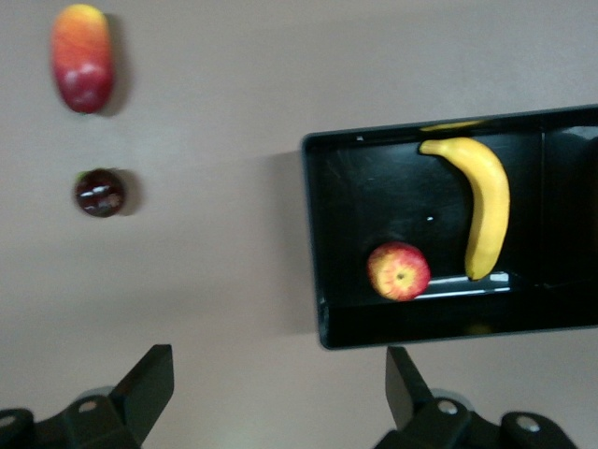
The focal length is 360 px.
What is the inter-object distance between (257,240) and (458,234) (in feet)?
0.884

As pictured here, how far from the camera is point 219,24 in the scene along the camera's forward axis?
0.444 m

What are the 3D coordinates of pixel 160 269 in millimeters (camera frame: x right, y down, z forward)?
(-197, 57, 501)

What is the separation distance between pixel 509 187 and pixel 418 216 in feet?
0.405

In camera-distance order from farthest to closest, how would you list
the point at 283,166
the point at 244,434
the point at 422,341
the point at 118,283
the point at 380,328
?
the point at 244,434
the point at 118,283
the point at 283,166
the point at 380,328
the point at 422,341

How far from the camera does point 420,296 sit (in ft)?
1.641

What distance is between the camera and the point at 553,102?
0.452m

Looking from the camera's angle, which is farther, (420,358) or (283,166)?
(420,358)

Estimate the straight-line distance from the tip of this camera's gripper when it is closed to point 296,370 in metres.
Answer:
0.388

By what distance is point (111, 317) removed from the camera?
1.691 feet

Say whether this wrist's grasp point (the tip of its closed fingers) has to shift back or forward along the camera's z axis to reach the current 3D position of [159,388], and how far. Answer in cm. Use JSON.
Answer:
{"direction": "back", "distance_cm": 2.7}

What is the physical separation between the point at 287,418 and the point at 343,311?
0.192 meters

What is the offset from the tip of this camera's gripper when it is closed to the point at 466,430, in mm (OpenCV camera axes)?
(55, -8, -67)

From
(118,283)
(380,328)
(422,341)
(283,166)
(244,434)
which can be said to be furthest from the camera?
(244,434)

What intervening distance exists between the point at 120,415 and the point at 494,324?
0.422 metres

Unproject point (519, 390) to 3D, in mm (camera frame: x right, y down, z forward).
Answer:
(316, 236, 523)

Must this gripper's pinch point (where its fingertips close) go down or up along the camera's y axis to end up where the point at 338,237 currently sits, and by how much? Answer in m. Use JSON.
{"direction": "up", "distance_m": 0.051}

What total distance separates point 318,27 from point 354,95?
0.093 meters

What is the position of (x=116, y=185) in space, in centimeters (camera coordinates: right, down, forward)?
(-23.0, -5.3, 44.7)

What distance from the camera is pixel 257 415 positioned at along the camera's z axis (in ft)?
1.766

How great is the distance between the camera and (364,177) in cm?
47.1

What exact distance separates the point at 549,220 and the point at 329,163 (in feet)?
0.980

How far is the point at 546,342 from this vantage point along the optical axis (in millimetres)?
510

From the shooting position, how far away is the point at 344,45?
0.445 meters

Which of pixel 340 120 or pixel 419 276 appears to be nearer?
pixel 419 276

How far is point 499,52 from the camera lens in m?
0.443

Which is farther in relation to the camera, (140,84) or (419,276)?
(140,84)
